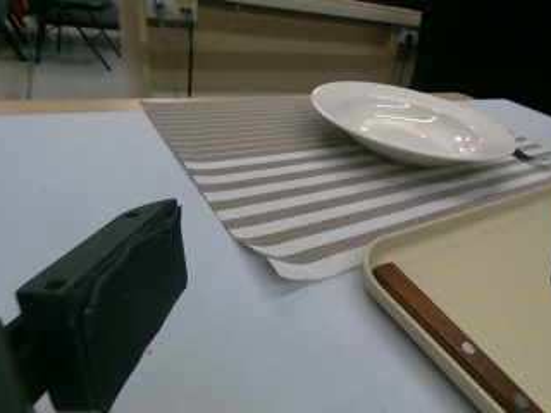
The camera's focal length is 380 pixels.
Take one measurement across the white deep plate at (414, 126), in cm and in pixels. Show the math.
Real size ≈ 19.4 cm
Opposite edges: (312, 102), (512, 152)
Size in the image = √((512 - 312)² + (152 - 102)²) = 206 px
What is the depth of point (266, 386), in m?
0.15
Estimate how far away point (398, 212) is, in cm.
28.5
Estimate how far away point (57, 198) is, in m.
0.23
